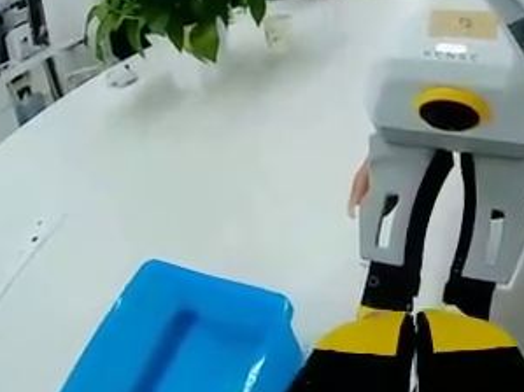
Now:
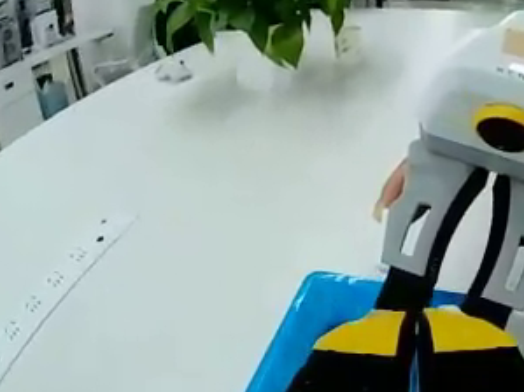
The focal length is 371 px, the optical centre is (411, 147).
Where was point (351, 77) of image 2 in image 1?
[275, 69]
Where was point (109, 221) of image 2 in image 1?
[44, 222]
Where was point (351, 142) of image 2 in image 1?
[253, 133]
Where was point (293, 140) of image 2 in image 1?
[203, 135]
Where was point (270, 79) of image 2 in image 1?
[199, 77]
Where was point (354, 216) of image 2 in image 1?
[230, 206]
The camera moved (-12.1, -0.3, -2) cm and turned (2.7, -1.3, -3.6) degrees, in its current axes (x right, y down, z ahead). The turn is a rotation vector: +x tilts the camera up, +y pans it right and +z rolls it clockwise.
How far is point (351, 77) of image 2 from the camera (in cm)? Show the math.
Match in image 1: (275, 69)
Lens distortion: too large to triangulate
Estimated depth ≈ 75.0 cm
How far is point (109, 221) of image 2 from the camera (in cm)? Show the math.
Match in image 1: (44, 222)
Lens distortion: too large to triangulate
Estimated depth ≈ 31.1 cm
